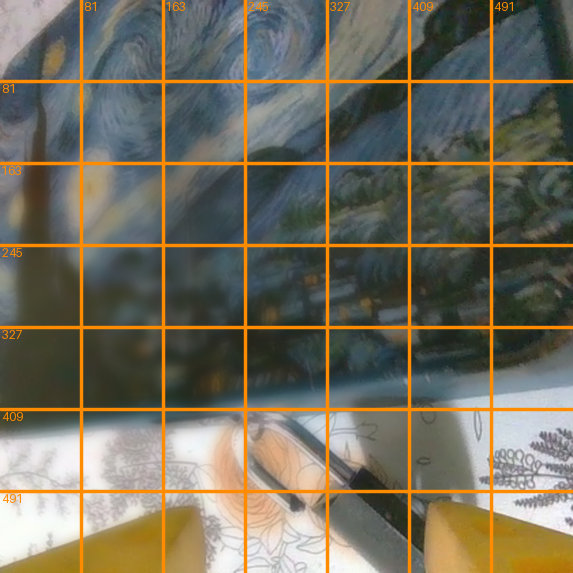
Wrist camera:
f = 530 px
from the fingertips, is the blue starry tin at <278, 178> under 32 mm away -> nope
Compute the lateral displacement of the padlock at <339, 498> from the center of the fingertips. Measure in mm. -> 7 to the right
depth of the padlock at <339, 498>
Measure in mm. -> 129
